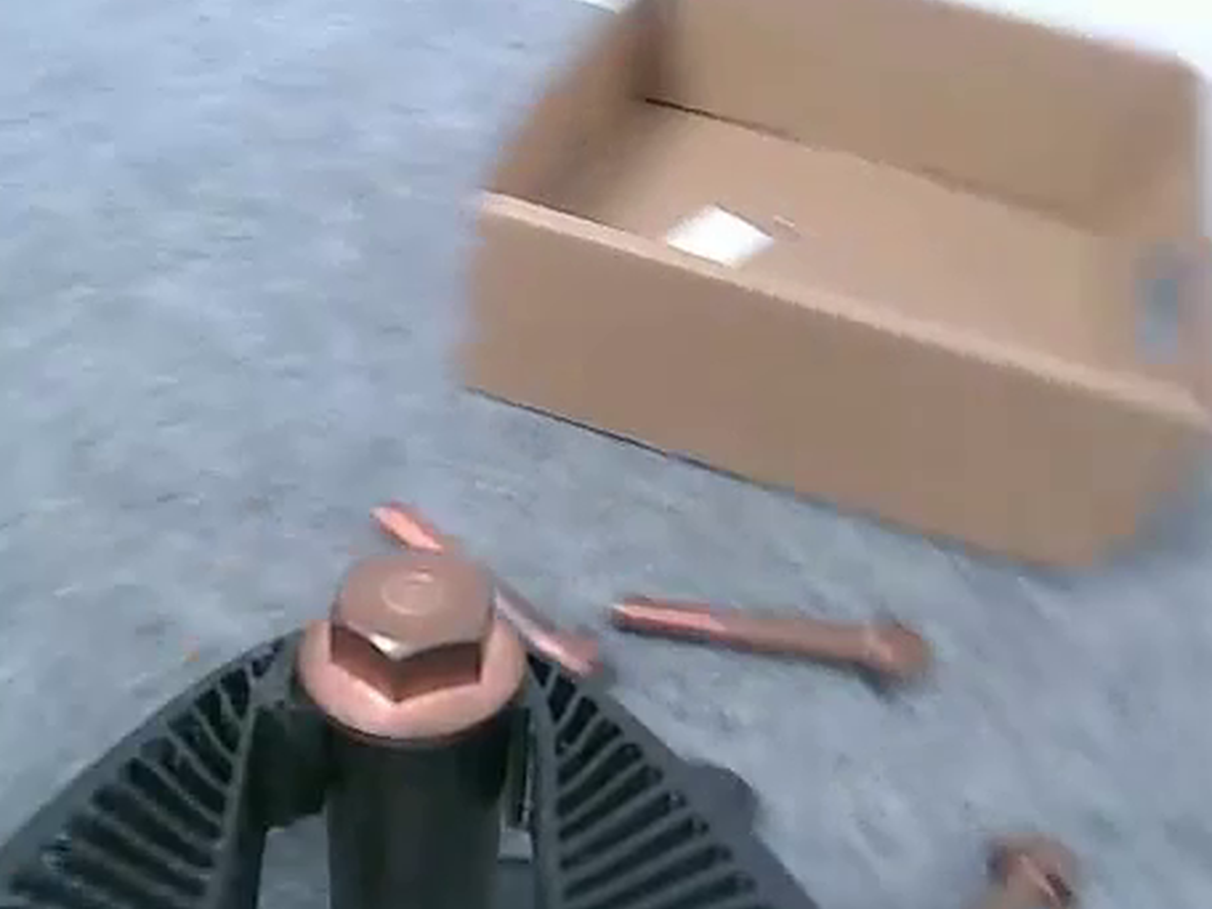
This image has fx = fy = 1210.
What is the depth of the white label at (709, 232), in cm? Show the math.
Real span ~ 2.7 cm
Endpoints: (682, 223), (760, 250)
Apparent span = sqrt((760 - 682)**2 + (250 - 223)**2) = 83 px
Distance = focal length * real span / apparent span = 1210 * 2.7 / 83 = 39.4 cm
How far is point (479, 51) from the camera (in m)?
0.462
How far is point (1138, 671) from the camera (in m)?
0.304
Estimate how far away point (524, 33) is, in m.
0.474
